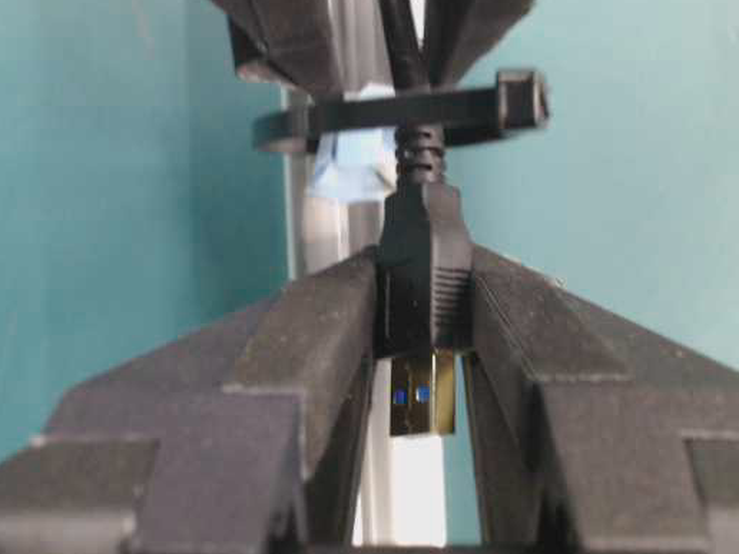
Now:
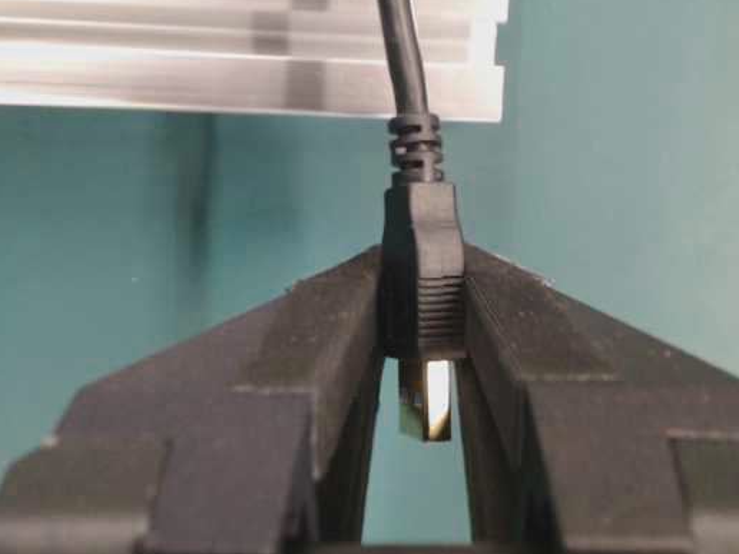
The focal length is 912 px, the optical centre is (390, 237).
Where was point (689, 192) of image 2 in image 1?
out of view
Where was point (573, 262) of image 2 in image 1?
out of view
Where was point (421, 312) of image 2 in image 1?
moved
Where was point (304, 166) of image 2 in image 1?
out of view
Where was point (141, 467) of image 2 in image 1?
on the gripper
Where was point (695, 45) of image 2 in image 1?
out of view
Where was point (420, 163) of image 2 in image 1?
moved
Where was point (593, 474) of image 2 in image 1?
on the gripper
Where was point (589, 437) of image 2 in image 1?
on the gripper
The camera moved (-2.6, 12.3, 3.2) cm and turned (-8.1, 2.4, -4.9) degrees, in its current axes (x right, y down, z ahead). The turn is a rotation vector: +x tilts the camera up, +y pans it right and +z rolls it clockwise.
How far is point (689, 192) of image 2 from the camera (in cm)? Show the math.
Match in image 1: out of view, so can't triangulate
Depth ≈ 21.6 cm
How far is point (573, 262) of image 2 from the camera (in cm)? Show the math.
Match in image 1: out of view, so can't triangulate
Depth ≈ 21.5 cm
